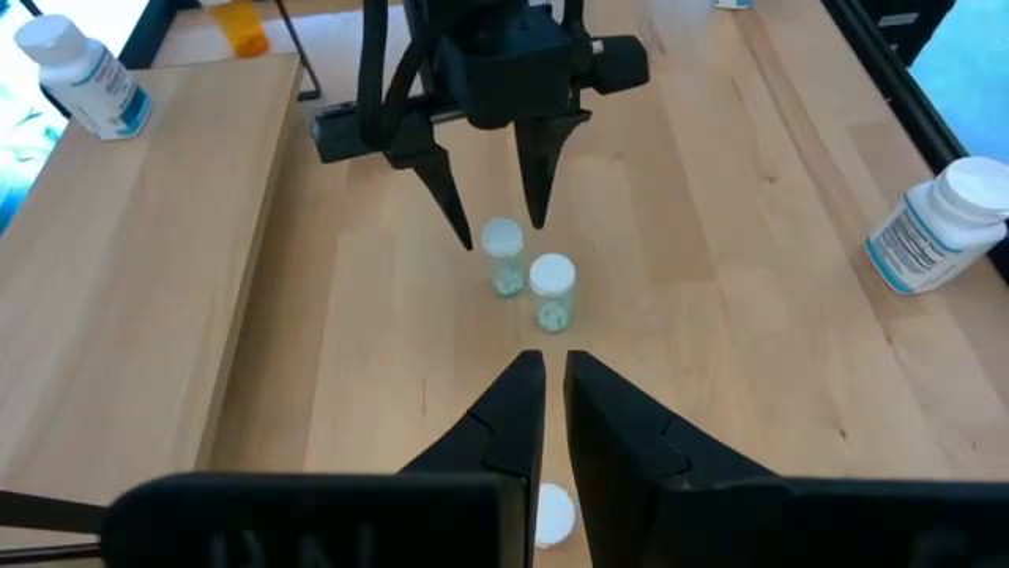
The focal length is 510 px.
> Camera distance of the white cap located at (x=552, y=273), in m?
Depth: 0.302 m.
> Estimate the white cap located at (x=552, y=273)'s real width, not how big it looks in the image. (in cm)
Something like 2.6 cm.
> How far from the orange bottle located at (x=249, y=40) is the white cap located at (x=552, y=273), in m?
Straight line: 0.462 m.
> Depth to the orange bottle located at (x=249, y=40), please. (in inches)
It's about 21.2 in away.
